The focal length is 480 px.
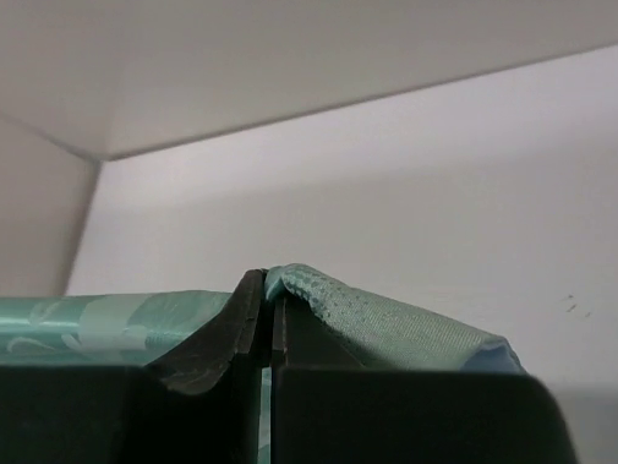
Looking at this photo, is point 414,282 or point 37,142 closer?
point 414,282

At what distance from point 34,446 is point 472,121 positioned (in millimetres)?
626

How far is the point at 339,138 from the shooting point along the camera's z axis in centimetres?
69.2

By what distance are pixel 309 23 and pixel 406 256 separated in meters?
0.296

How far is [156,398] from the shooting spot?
41 mm

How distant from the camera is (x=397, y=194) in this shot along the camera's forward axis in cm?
61.1

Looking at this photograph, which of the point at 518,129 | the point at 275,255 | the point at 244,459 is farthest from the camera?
the point at 275,255

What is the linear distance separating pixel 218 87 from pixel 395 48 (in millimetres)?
263

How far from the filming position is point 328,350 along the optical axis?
86 millimetres

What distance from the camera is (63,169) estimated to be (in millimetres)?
895

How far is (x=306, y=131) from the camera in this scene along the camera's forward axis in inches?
28.74

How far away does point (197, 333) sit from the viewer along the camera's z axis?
95 mm

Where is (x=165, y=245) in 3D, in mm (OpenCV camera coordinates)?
(-239, 22, 793)

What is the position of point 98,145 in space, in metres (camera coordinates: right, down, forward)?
(-0.405, -0.167, 0.902)

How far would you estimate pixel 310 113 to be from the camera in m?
0.735

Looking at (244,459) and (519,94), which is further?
(519,94)

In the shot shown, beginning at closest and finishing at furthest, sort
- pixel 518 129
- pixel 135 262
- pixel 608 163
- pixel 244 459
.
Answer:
pixel 244 459, pixel 608 163, pixel 518 129, pixel 135 262

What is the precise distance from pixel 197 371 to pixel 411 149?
0.584 meters

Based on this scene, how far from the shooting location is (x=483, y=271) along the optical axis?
0.522 meters

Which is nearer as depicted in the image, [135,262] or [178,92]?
[178,92]

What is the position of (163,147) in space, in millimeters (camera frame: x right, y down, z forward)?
(-273, -158, 886)

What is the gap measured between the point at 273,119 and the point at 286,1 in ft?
0.833

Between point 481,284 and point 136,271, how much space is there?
55.8 centimetres
